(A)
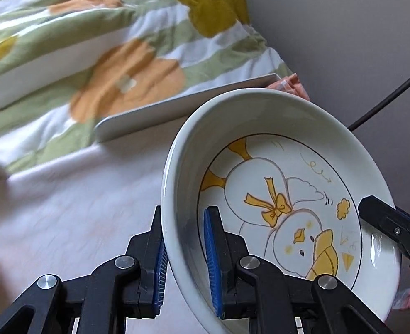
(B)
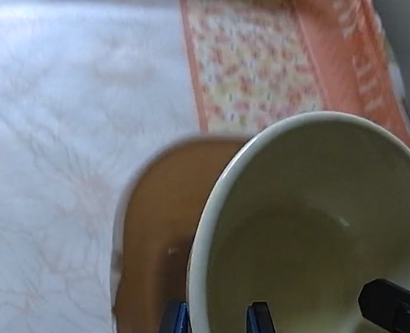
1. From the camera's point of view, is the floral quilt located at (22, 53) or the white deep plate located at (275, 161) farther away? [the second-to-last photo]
the floral quilt
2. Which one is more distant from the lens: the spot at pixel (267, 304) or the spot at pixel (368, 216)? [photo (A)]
the spot at pixel (368, 216)
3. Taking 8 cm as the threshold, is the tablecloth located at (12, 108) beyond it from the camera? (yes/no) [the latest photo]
yes
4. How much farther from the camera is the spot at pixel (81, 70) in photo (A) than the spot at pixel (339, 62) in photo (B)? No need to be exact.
21 cm
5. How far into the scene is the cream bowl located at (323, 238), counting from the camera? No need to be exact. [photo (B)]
15 cm
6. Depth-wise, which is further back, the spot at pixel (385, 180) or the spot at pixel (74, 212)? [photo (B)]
the spot at pixel (74, 212)
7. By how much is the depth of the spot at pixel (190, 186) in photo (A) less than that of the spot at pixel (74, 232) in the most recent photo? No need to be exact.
4 cm
